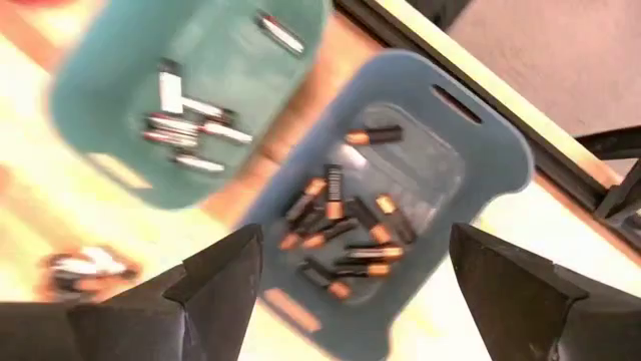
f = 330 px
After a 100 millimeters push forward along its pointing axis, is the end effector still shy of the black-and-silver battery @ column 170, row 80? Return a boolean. true
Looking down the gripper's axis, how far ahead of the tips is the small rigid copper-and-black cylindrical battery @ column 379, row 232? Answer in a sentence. The small rigid copper-and-black cylindrical battery @ column 379, row 232 lies ahead of the gripper tips, along the gripper axis, by 158 millimeters.
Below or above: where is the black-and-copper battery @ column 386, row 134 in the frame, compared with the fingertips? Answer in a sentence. The black-and-copper battery @ column 386, row 134 appears above the fingertips in the frame.
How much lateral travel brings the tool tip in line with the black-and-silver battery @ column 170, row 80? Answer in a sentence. The arm's lateral step to align the jaws with the black-and-silver battery @ column 170, row 80 is 153 millimeters left.
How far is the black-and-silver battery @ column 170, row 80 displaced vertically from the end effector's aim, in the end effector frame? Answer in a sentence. The gripper's vertical error to the black-and-silver battery @ column 170, row 80, expressed in its own frame, is 41 millimeters up.
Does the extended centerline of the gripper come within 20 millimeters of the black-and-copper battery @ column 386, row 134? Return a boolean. false
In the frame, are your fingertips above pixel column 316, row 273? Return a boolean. True.
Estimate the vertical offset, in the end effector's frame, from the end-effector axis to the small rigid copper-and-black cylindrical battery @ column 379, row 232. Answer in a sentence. The up/down move of the end effector in its own frame that lines it up with the small rigid copper-and-black cylindrical battery @ column 379, row 232 is 84 millimeters down.
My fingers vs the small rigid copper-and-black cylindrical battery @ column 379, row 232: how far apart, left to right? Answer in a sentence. The TCP must translate sideways to align with the small rigid copper-and-black cylindrical battery @ column 379, row 232, by 37 millimeters right.
